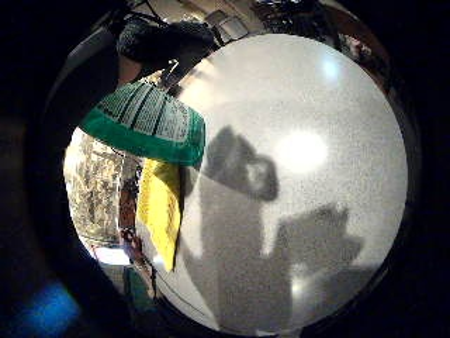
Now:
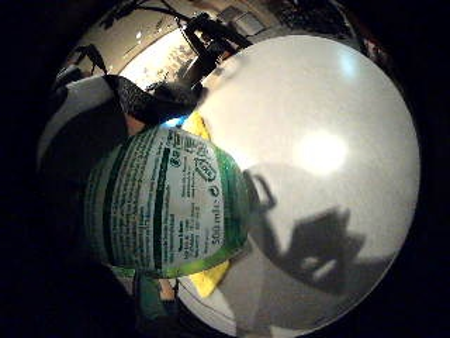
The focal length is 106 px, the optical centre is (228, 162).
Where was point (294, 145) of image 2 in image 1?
[224, 115]
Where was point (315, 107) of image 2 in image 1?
[241, 87]
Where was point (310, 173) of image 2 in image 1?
[233, 129]
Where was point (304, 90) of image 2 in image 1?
[237, 78]
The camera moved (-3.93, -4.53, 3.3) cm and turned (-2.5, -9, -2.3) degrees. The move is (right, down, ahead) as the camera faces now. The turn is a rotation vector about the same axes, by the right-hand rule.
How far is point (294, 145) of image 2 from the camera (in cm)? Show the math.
Match in image 1: (224, 115)
Lens distortion: too large to triangulate
Estimated depth ≈ 8.0 cm
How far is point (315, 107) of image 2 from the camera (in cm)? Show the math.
Match in image 1: (241, 87)
Lens distortion: too large to triangulate
Estimated depth ≈ 6.8 cm
